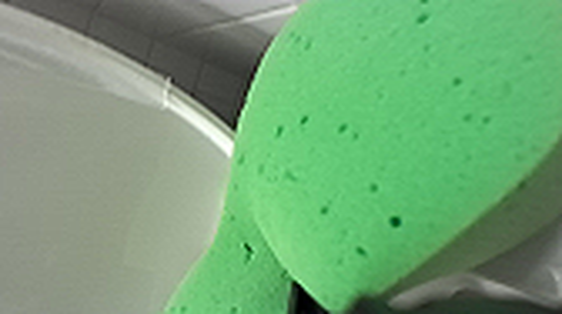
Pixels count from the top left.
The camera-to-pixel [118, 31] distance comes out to 40.8 centimetres.
